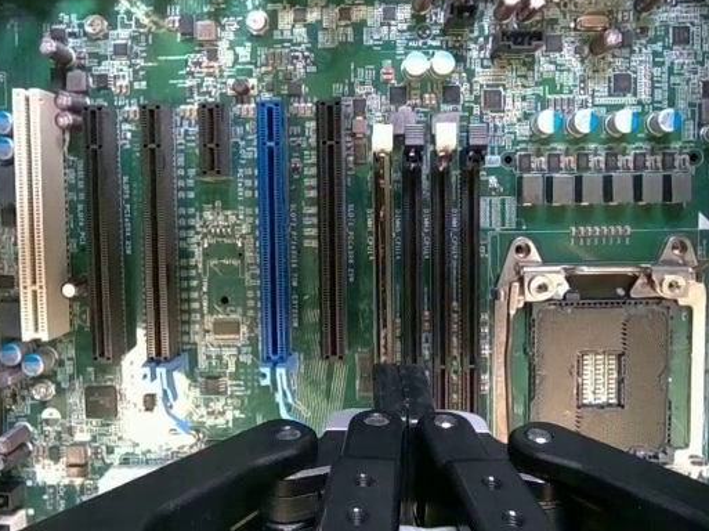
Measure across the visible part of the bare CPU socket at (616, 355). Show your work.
Physical size: about 7.8 cm
Edge pixels: (494, 357), (705, 355)
Size in pixels = sqrt((705 - 494)^2 + (357 - 355)^2) = 211 px
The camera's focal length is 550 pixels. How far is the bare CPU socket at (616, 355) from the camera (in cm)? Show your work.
Depth = focal length * physical size / size in pixels = 550 * 7.8 / 211 = 20.3 cm
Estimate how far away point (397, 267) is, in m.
0.196
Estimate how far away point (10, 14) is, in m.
0.196
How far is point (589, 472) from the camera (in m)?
0.091
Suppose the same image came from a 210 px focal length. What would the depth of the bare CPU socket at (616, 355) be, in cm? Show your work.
Depth = focal length * physical size / size in pixels = 210 * 7.8 / 211 = 7.8 cm
